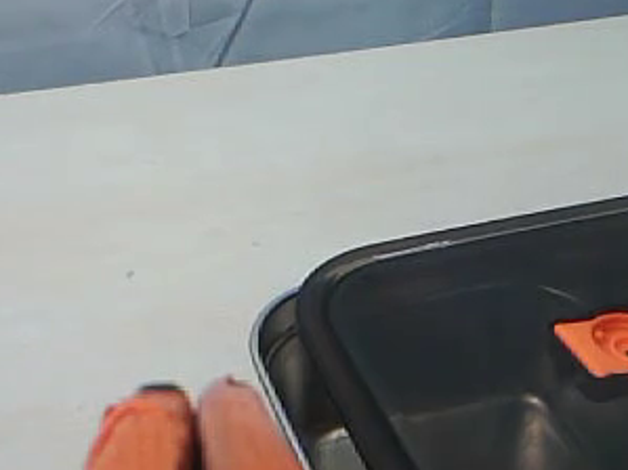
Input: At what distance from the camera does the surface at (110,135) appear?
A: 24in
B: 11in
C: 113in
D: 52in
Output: A
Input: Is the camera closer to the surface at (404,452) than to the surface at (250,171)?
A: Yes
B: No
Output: A
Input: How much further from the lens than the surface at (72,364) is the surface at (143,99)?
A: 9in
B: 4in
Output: A
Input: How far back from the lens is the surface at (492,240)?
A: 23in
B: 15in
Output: B
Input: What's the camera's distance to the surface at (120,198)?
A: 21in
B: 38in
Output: A
